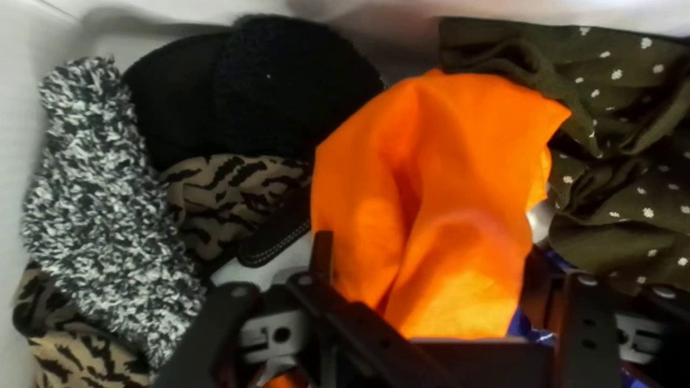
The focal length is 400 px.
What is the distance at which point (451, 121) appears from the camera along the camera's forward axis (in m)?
0.132

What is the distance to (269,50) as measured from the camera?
6.50 inches

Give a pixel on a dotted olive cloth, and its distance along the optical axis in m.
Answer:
(636, 205), 0.180 m

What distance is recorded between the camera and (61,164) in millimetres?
167

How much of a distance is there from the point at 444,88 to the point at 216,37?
102 mm

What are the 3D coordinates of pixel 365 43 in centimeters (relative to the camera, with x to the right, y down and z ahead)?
(0.9, -7.0, 18.2)

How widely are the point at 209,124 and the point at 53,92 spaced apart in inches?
2.33

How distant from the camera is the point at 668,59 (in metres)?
0.149

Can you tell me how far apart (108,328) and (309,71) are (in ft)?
0.501

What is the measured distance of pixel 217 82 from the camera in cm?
16.7

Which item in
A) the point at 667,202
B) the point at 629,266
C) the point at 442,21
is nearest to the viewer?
the point at 442,21

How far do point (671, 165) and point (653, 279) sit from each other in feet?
0.187

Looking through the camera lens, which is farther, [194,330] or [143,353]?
[143,353]

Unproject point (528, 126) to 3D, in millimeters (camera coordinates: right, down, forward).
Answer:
(64, -25, 140)

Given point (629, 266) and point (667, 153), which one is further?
point (629, 266)

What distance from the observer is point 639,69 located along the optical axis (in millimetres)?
154

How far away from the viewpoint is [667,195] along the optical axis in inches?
7.02

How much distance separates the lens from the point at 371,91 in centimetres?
17.6

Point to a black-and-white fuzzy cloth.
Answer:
(102, 199)
